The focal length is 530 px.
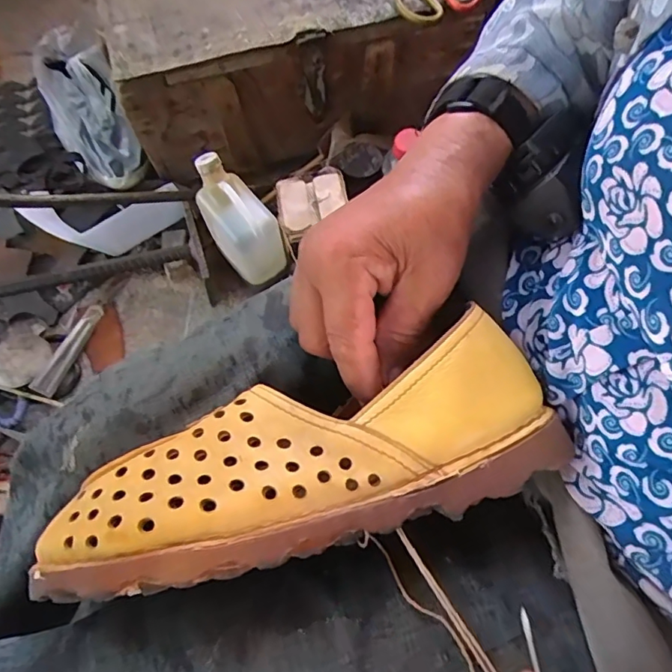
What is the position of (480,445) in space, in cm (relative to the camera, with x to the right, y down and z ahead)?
(6.2, 4.7, 22.6)

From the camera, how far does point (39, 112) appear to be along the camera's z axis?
902mm

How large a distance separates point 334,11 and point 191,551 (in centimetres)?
67.2

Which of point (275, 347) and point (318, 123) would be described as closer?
point (275, 347)

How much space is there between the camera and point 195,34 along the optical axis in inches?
25.32

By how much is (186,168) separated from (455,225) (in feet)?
2.093

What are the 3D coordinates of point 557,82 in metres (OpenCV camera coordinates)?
(0.116, -0.133, 0.276)

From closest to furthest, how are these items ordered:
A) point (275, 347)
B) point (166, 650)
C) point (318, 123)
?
point (166, 650) < point (275, 347) < point (318, 123)

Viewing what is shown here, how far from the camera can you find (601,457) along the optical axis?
0.227 meters

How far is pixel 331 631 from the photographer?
22.6 centimetres

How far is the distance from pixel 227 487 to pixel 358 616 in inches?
3.27

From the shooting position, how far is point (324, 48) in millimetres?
652

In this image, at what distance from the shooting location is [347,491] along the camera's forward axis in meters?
0.219

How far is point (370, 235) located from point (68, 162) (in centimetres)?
78.4

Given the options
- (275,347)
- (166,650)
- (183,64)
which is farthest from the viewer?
(183,64)

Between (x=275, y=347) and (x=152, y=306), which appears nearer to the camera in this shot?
(x=275, y=347)

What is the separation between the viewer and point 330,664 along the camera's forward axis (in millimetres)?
219

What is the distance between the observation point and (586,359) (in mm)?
225

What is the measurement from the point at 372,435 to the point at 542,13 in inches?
9.58

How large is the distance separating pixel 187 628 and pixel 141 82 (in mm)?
620

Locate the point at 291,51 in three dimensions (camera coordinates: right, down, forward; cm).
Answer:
(-5.5, -35.1, 64.8)

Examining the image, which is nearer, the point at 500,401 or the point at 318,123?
the point at 500,401

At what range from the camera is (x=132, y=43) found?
649mm
